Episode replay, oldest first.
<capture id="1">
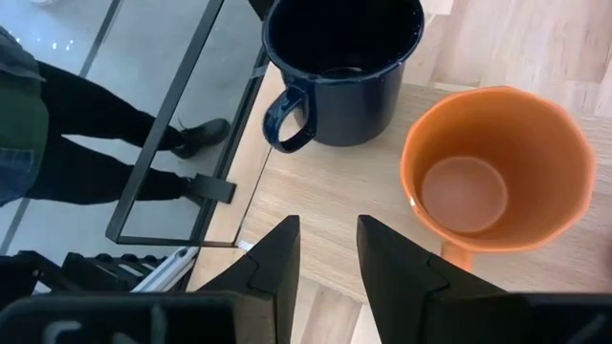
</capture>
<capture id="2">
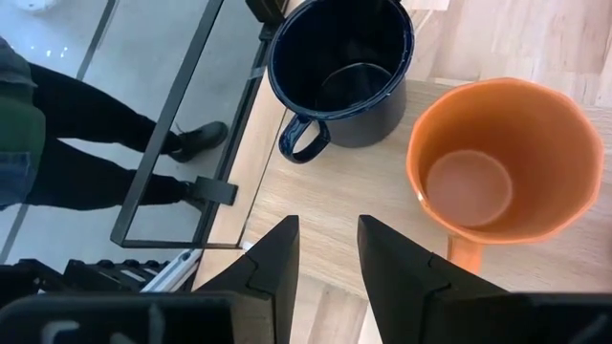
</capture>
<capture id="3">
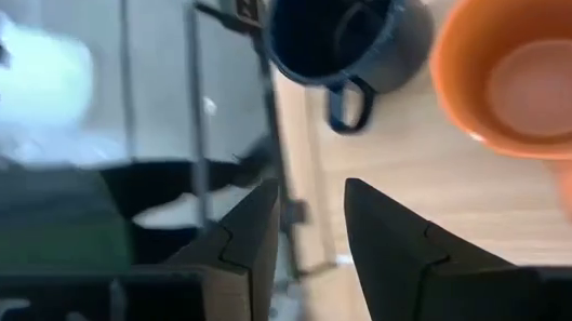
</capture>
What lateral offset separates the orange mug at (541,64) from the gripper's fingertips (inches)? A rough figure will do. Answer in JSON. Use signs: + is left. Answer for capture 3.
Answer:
{"left_in": -6}
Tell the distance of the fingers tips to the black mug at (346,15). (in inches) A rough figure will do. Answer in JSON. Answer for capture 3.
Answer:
{"result_in": 9}
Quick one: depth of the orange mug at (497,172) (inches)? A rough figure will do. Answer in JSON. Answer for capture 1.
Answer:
{"result_in": 9}
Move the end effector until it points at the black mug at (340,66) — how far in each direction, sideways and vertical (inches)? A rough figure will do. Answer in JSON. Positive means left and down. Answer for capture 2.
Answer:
{"left_in": -1, "down_in": -2}
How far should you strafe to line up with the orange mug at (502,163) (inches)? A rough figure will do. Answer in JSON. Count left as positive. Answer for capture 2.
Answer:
{"left_in": -5}
